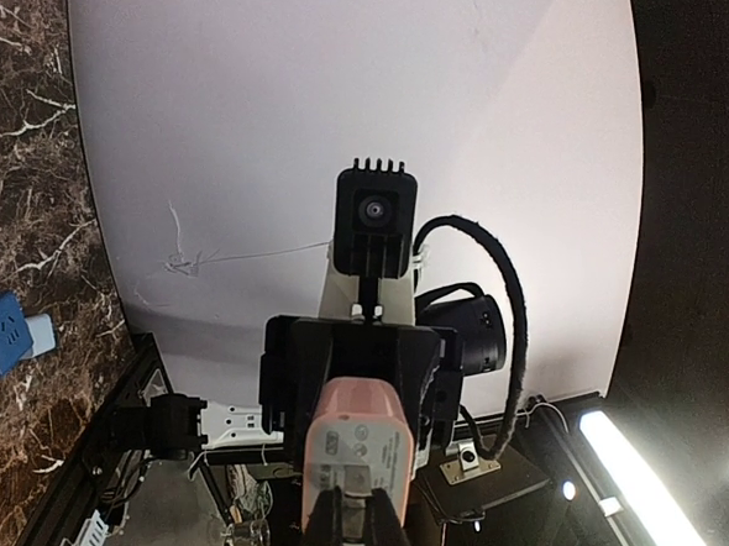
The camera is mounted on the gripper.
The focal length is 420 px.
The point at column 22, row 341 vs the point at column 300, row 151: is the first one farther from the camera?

no

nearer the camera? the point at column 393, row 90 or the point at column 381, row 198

point at column 381, row 198

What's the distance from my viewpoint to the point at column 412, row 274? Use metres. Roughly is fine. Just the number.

0.23

